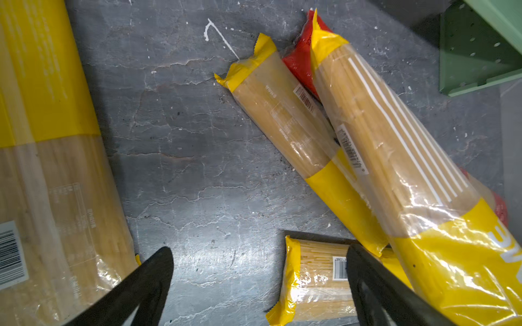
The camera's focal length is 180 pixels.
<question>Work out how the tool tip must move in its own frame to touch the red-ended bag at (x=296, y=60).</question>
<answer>right by 4.7 centimeters / up by 8.4 centimeters / forward by 18.7 centimeters</answer>
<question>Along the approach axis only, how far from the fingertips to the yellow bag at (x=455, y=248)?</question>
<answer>2.6 centimeters</answer>
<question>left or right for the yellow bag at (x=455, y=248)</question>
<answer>right</answer>
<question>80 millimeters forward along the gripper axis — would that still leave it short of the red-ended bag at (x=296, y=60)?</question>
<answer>yes</answer>
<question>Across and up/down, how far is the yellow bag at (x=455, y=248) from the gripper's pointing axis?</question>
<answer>right by 14.1 centimeters / down by 2.8 centimeters</answer>
